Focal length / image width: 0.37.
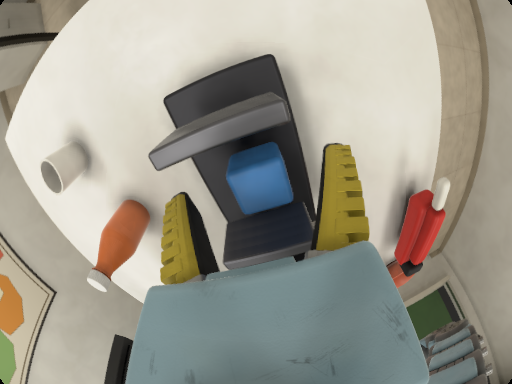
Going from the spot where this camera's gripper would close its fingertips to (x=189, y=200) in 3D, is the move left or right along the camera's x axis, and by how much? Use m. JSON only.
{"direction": "left", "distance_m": 0.050}

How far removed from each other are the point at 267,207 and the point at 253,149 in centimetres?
5.8

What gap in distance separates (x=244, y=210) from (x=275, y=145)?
0.227ft

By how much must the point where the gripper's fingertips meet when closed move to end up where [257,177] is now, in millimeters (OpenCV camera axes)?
(1, -7, 20)

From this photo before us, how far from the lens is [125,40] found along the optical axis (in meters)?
0.150

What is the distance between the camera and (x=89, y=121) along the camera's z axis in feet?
0.668

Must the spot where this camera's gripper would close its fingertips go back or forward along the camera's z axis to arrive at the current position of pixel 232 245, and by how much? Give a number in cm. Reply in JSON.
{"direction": "forward", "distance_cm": 3.3}

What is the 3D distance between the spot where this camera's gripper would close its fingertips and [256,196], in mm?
32

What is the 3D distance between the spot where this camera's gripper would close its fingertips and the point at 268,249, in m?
0.057

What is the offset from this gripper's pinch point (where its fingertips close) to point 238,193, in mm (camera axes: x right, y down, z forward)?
(-16, 7, 28)

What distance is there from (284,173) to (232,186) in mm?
46

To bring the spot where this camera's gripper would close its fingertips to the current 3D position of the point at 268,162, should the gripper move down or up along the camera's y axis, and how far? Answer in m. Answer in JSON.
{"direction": "up", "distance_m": 0.019}

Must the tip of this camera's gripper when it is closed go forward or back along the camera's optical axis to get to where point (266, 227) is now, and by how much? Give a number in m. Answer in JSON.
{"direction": "forward", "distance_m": 0.037}

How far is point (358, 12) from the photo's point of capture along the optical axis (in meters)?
0.141

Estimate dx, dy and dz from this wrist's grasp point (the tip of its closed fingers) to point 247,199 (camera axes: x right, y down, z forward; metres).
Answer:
(-0.008, 0.012, 0.032)

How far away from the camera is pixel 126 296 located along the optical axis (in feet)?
5.671

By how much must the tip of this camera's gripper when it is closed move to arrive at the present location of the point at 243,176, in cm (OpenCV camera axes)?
(-1.1, -0.7, 1.9)

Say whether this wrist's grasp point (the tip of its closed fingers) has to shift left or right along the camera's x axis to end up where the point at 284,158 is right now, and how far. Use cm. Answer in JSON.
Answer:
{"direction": "right", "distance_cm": 3.0}

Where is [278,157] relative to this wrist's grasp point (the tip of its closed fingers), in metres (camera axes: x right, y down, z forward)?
(0.018, -0.023, 0.015)

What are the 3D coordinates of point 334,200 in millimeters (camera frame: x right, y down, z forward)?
(34, 4, 78)
